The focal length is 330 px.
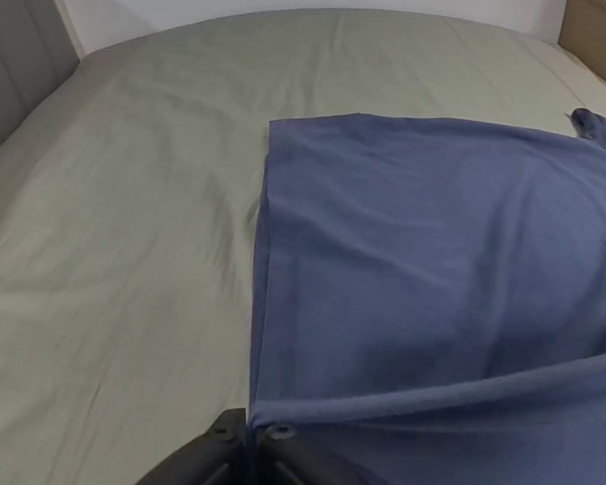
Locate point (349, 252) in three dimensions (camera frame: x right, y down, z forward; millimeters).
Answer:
(33, 7, 238)

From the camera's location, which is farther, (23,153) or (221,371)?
(23,153)

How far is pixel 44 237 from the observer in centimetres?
26.1

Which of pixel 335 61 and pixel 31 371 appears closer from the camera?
pixel 31 371

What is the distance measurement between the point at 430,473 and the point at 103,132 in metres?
0.496

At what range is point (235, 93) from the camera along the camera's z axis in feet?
1.350

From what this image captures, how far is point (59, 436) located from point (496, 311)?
30.6cm

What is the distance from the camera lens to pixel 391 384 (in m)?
0.177

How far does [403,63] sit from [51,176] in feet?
1.736

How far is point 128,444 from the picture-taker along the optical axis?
0.151 m

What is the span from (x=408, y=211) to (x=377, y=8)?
79.7 centimetres

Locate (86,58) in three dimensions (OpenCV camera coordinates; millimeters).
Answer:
(-578, -544, 711)

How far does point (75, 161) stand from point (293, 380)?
369 mm

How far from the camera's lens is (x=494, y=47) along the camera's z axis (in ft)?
1.951

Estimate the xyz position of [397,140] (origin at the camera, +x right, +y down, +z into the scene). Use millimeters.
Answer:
(100, -106, 330)

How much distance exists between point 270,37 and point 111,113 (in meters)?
0.344

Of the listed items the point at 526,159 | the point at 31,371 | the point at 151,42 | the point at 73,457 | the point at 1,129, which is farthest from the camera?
the point at 151,42

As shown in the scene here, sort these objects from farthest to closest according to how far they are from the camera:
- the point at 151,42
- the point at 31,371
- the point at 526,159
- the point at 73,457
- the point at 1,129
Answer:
the point at 151,42, the point at 1,129, the point at 526,159, the point at 31,371, the point at 73,457

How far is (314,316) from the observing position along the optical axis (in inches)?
8.15

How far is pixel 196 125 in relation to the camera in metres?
0.362

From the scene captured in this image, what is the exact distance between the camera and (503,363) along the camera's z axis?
0.182 metres

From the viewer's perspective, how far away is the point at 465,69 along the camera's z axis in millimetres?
475

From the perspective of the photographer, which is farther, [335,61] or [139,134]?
[335,61]
